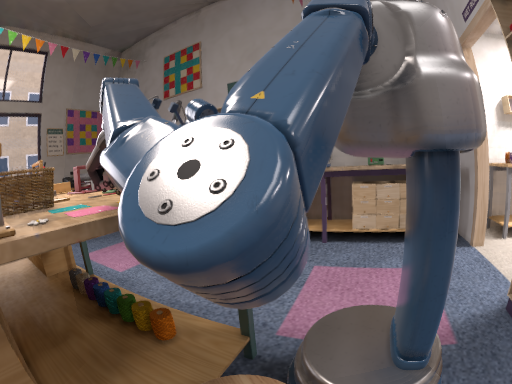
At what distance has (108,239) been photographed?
3292 millimetres

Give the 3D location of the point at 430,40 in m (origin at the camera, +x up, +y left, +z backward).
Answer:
(0.336, -0.387, -0.371)

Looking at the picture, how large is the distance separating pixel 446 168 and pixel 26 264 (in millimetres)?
3199

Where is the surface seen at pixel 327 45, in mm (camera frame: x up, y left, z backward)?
(144, -70, -204)

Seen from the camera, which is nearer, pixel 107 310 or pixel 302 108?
pixel 302 108

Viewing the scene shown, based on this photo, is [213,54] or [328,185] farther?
[213,54]

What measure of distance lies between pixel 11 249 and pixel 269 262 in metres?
0.384

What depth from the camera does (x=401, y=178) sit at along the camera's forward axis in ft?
8.860

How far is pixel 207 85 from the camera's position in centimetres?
370.3

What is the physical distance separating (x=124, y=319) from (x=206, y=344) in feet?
1.621

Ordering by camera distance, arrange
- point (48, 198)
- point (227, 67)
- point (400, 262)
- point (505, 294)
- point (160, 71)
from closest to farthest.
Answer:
point (48, 198), point (505, 294), point (400, 262), point (227, 67), point (160, 71)

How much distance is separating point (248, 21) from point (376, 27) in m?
3.687

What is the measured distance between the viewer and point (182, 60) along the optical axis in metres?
3.833

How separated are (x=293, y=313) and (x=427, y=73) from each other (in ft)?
4.693

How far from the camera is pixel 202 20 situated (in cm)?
359.4

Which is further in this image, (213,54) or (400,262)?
(213,54)

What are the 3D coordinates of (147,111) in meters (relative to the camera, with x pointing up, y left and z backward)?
(0.103, 0.139, -0.280)

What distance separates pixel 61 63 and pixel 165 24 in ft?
7.472

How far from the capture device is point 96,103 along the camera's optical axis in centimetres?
420.6

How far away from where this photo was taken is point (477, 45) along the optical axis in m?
1.898

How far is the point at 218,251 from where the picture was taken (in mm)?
99

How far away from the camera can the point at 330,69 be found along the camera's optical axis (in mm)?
183

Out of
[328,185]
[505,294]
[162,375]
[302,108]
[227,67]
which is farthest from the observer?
[227,67]
